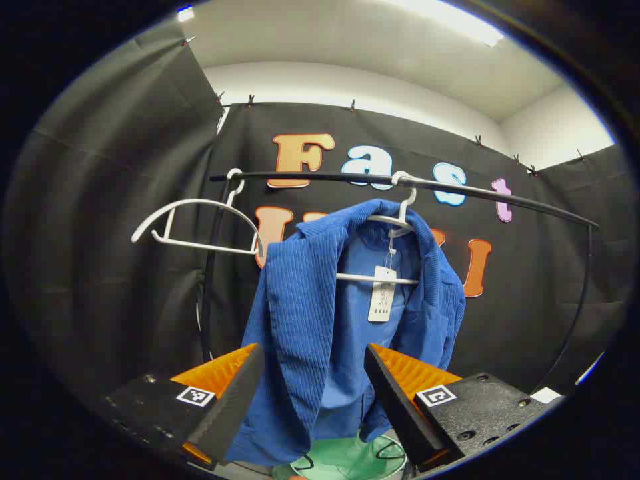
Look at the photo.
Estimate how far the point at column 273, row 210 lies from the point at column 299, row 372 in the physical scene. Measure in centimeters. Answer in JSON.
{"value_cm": 73.7}
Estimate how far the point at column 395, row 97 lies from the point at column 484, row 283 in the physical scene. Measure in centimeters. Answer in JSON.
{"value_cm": 122.4}
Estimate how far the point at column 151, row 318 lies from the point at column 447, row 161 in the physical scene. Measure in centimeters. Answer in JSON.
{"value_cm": 153.3}
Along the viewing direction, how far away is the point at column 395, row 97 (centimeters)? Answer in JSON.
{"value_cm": 90.3}
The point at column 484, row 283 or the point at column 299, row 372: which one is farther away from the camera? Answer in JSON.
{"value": "point at column 484, row 283"}
